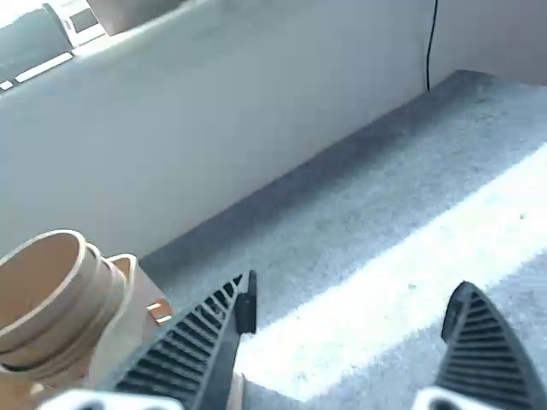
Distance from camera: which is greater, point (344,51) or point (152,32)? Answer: point (344,51)
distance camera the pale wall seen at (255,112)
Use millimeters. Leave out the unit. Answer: 536
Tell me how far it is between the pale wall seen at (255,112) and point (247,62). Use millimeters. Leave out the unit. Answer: 66
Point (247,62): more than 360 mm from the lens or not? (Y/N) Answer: Y.
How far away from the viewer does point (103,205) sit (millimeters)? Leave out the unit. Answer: 505
